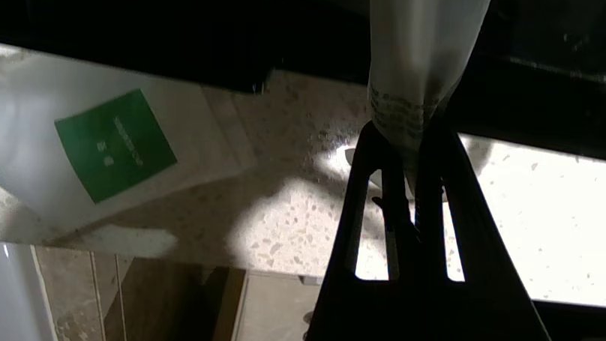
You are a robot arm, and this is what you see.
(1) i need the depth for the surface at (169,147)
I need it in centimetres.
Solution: 16.7 cm
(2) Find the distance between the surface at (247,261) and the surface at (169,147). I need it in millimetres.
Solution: 77 mm
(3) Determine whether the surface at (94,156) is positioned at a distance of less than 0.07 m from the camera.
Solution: no
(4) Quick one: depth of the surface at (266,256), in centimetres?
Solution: 22.1 cm
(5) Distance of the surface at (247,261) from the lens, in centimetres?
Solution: 22.4 cm
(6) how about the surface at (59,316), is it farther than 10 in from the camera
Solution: yes
